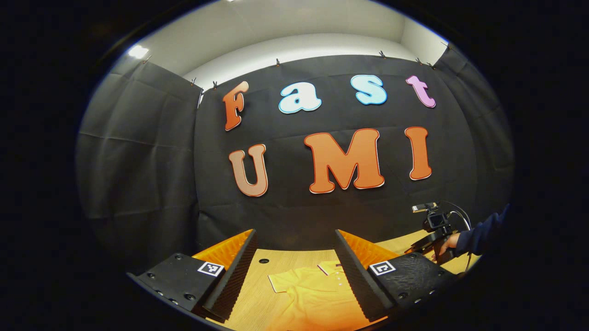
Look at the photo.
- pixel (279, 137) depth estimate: 0.829 m
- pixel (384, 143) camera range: 0.679 m
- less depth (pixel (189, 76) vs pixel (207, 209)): Pixel (207, 209)
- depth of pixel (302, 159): 0.785 m
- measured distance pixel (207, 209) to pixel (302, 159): 0.778 m
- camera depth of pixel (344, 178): 0.718 m
